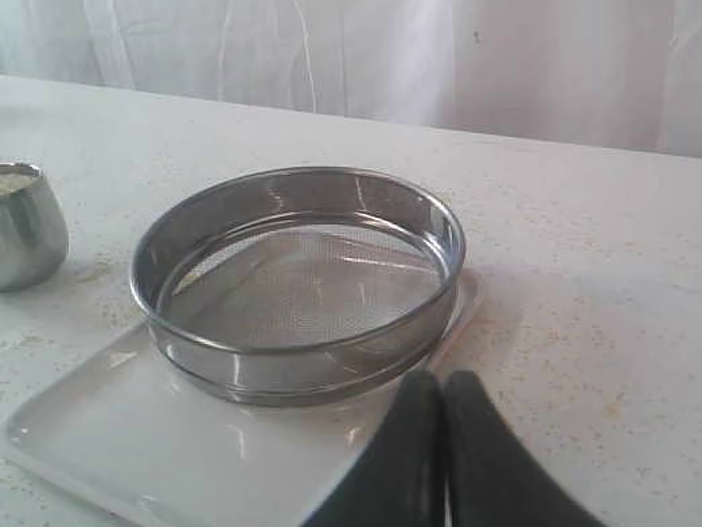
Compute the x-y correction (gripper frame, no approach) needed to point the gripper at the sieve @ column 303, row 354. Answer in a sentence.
In the tool frame, pointing the fingers straight at the sieve @ column 303, row 354 calls for a shift of 6.3 centimeters left and 9.5 centimeters down.
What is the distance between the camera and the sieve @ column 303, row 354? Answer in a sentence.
Looking through the camera, the sieve @ column 303, row 354 is about 33.6 centimeters away.
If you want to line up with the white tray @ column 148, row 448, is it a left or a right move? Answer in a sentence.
Aligning the TCP with the white tray @ column 148, row 448 requires a shift to the left.
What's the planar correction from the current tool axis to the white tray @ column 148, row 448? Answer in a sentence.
Aligning the claw with the white tray @ column 148, row 448 in the tool frame takes 14.4 centimeters left and 14.5 centimeters down.
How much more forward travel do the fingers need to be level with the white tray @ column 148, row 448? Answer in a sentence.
Ignoring sideways offset, the white tray @ column 148, row 448 is ahead of the fingertips along the gripper's axis by 18.9 centimeters.
